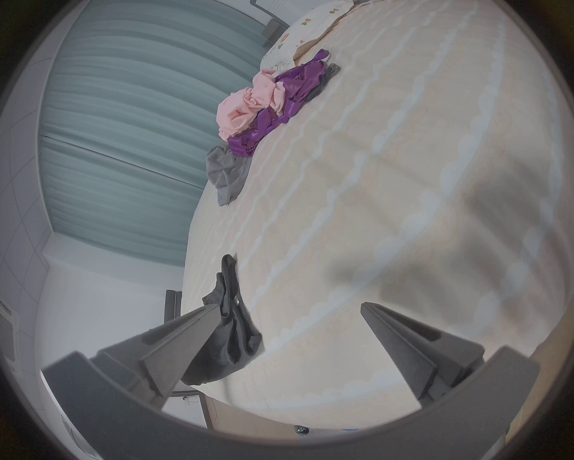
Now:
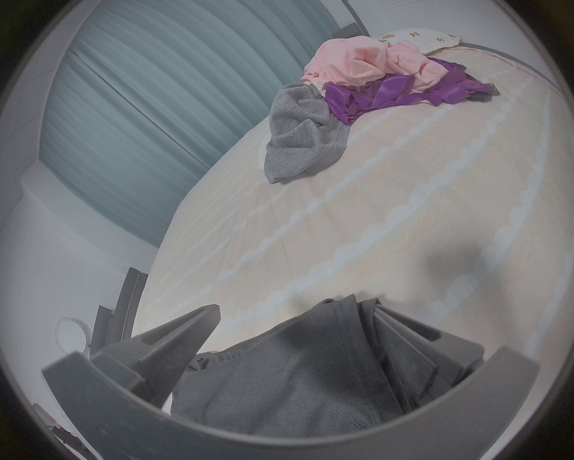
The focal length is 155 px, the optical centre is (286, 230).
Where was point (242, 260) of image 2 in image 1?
[217, 250]
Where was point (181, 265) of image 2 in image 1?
[198, 266]
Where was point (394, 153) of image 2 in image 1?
[256, 178]
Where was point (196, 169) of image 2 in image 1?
[194, 192]
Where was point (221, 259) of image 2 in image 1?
[211, 253]
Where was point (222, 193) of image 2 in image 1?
[210, 213]
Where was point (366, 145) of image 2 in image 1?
[251, 173]
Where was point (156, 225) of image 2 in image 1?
[177, 248]
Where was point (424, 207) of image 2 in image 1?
[255, 209]
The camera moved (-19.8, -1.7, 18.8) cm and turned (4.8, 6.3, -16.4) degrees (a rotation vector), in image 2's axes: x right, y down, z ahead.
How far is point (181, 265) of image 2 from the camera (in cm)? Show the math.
Match in image 1: (198, 266)
Lens distortion: too large to triangulate
Depth by eye ≈ 38.0 cm
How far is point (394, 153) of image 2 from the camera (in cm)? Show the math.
Match in image 1: (256, 178)
Lens distortion: too large to triangulate
Depth by eye ≈ 14.8 cm
